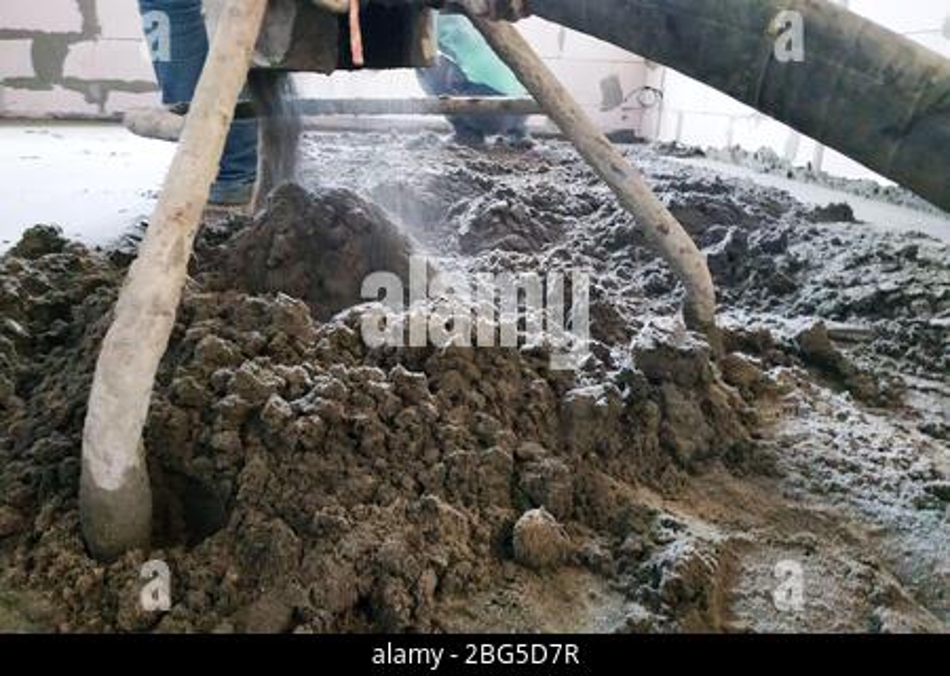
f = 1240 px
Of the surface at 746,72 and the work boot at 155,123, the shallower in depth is the surface at 746,72.
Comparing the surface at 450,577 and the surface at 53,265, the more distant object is the surface at 53,265.
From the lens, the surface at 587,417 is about 3.28 m away.
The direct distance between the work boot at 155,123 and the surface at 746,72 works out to 1.79 m.
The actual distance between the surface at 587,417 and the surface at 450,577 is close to 0.58 m.
